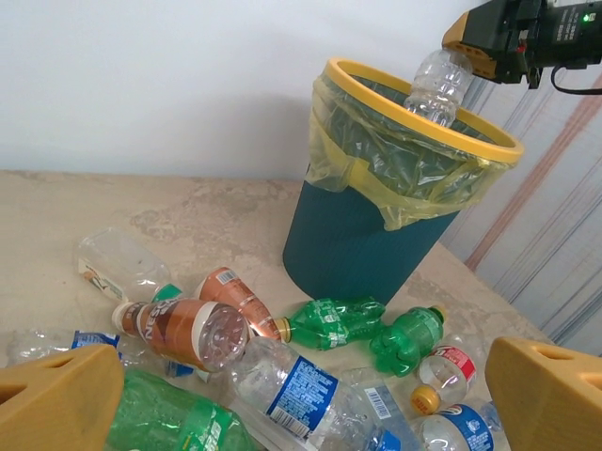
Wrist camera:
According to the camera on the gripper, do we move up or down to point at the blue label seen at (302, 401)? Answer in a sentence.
It has to go down to point at the blue label seen at (302, 401).
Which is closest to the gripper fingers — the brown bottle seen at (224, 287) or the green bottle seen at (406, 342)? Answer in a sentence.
The brown bottle, it's closer.
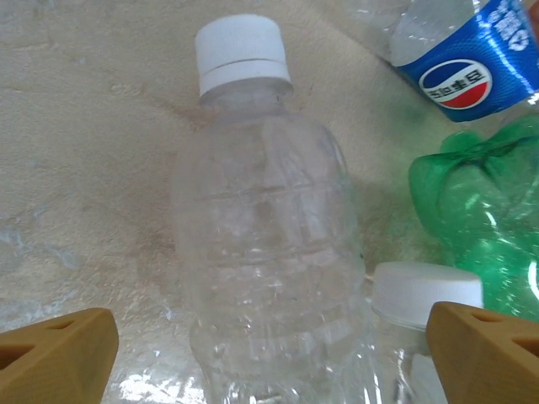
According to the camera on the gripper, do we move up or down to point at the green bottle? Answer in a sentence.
It has to go up to point at the green bottle.
